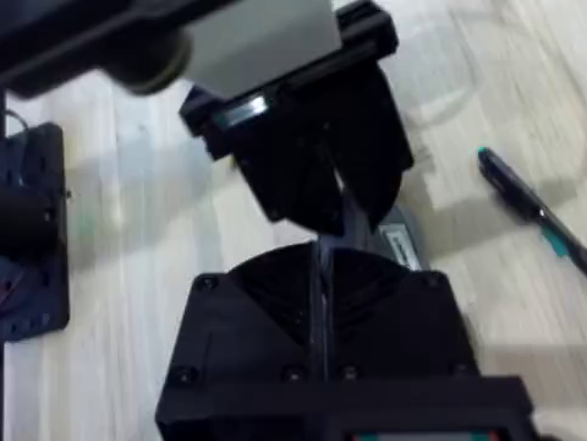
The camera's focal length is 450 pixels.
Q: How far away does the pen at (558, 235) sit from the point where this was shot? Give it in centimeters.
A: Maybe 29.1 cm.
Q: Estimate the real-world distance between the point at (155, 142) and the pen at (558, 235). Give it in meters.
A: I get 0.340 m.
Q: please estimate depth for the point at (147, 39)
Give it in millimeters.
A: It's about 82 mm away.
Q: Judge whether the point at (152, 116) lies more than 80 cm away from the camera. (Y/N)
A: N
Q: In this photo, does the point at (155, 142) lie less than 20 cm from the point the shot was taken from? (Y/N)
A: N
